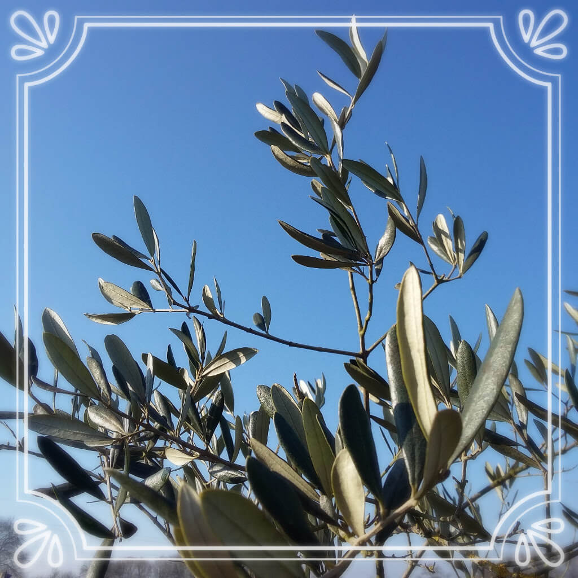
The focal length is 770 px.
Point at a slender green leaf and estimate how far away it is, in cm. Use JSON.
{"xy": [491, 373], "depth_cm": 24.9}
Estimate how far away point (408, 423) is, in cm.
27.0
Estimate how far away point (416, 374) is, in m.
0.242
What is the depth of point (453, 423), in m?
0.230
